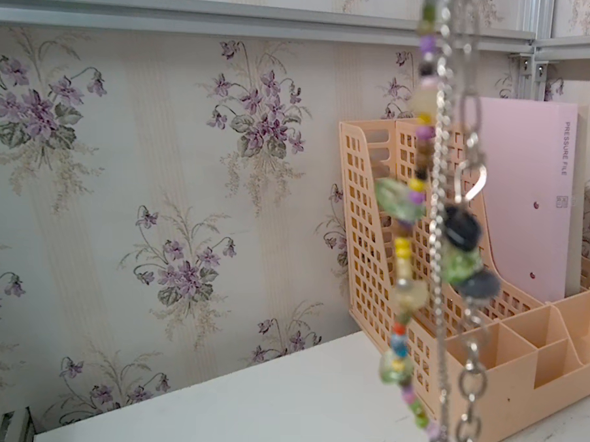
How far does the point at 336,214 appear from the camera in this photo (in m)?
0.648

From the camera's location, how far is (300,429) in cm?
47.1

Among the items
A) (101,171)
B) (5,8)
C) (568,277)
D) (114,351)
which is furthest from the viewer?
(114,351)

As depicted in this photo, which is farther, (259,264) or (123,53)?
(259,264)

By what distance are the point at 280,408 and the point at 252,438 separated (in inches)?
1.83

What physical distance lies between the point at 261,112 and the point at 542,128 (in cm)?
33.9

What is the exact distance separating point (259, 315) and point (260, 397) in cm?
13.2

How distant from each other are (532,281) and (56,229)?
1.760 feet

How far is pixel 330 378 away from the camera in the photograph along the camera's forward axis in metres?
0.542

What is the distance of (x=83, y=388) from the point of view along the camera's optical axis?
1.970 feet

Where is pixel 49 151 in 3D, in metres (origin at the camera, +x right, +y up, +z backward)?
(-0.231, 0.061, -0.545)

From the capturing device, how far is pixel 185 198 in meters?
0.589

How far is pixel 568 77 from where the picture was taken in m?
0.637

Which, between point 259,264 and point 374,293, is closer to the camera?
point 374,293

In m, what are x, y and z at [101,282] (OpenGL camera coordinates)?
(-0.205, -0.068, -0.583)

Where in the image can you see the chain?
(436, 282)

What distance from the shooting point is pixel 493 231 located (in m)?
0.547

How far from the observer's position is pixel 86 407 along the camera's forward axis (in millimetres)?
606
